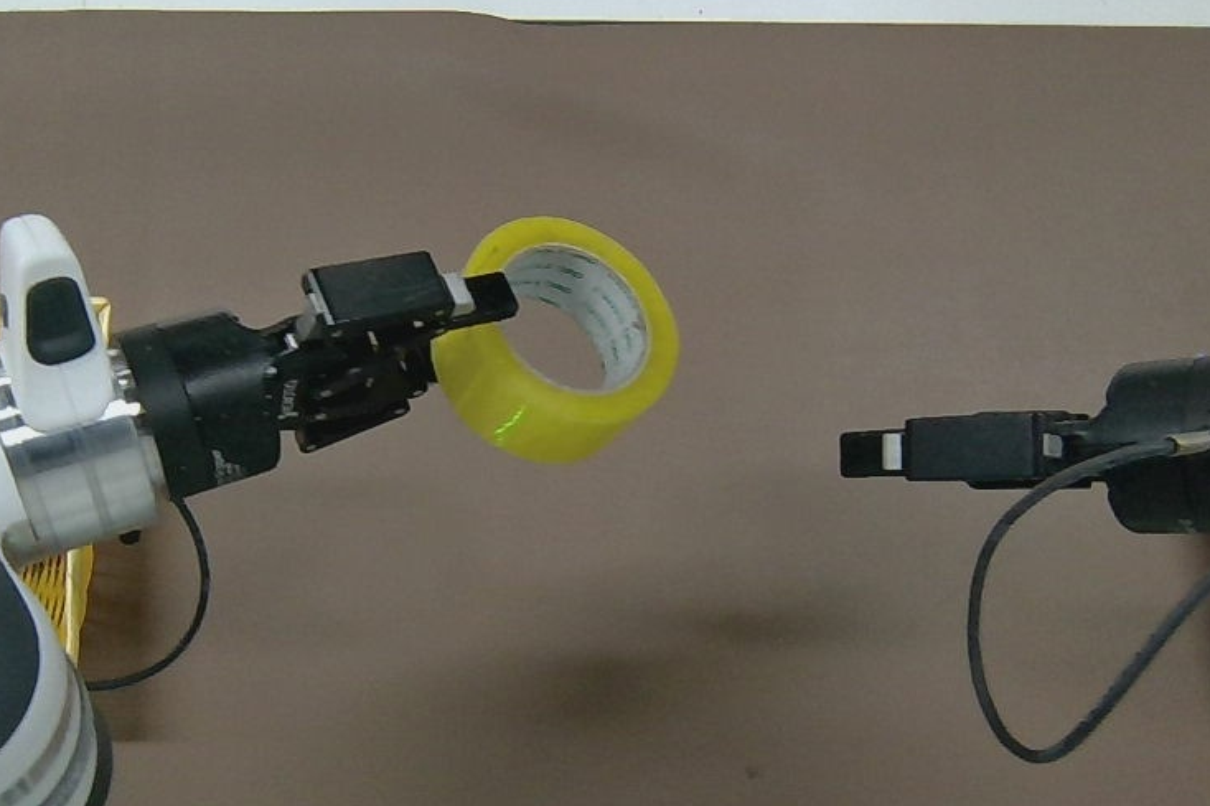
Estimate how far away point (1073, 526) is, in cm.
88.2
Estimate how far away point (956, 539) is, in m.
0.88
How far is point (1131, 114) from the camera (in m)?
0.93
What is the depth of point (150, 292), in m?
0.89
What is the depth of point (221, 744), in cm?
84.9
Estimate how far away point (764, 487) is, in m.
0.88
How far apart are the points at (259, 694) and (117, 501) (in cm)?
43.4
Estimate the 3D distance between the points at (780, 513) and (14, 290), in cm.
60.2
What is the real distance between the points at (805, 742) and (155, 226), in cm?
64.7
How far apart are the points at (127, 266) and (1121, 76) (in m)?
0.82
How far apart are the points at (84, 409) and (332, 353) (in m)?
0.10
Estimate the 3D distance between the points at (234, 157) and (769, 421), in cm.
48.0
